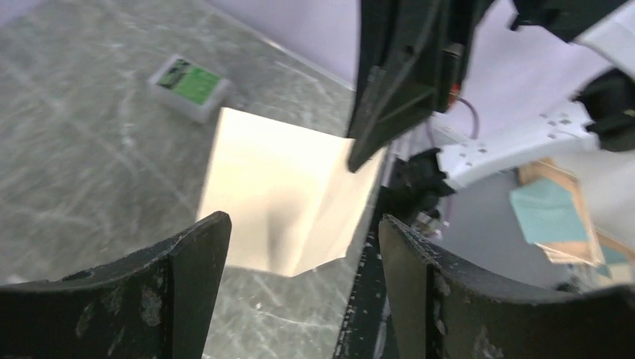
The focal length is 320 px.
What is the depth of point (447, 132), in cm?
81.7
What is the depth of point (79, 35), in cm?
56.8
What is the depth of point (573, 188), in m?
0.877
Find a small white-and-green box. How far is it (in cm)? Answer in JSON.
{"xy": [189, 86], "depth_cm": 55.2}
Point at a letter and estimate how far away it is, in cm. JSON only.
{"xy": [277, 194], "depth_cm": 21.0}
